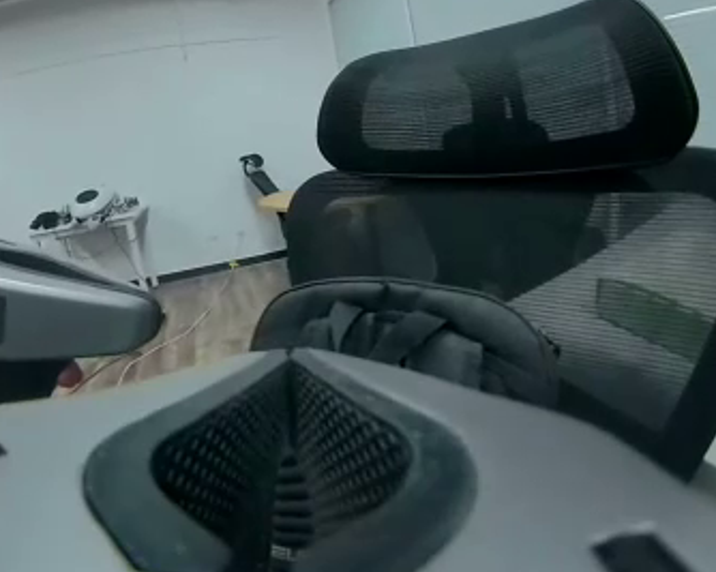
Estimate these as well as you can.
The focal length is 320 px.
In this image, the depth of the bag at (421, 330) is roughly 0.9 ft.
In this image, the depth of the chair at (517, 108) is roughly 0.8 ft.
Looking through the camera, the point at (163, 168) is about 7.2 ft away.
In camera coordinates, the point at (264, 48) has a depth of 7.1 ft.
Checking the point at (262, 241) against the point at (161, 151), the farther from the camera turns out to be the point at (262, 241).
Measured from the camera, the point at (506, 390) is 0.8 ft away.
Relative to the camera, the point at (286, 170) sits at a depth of 8.6 ft.
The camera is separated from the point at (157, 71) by 6.2 ft.
